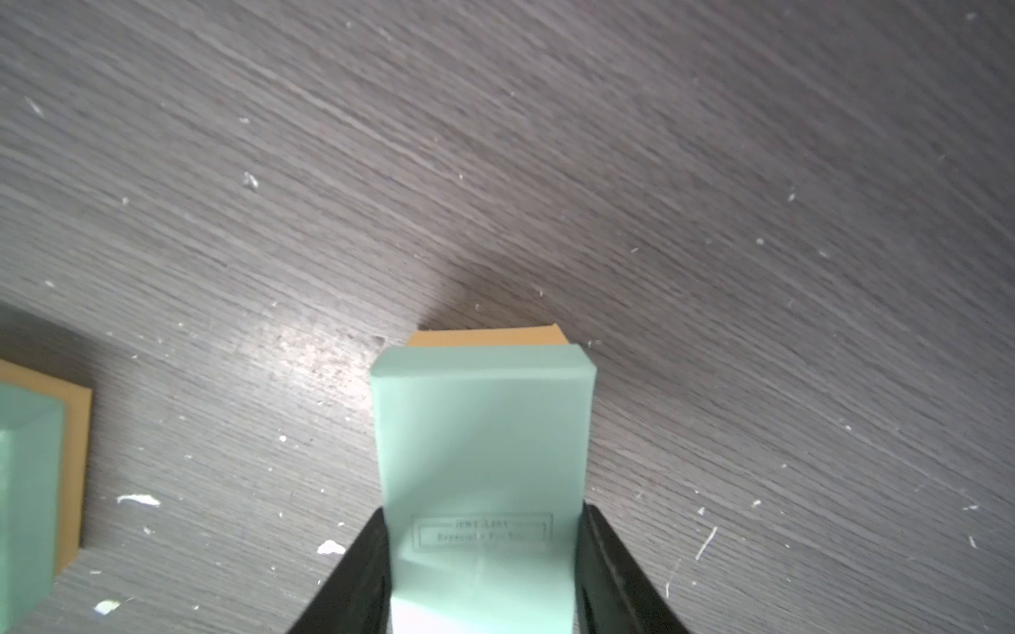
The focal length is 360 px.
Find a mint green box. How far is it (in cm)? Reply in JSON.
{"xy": [481, 415], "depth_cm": 7.6}
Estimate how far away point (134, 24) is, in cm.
9.8
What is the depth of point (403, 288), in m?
0.117
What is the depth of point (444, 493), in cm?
8.0
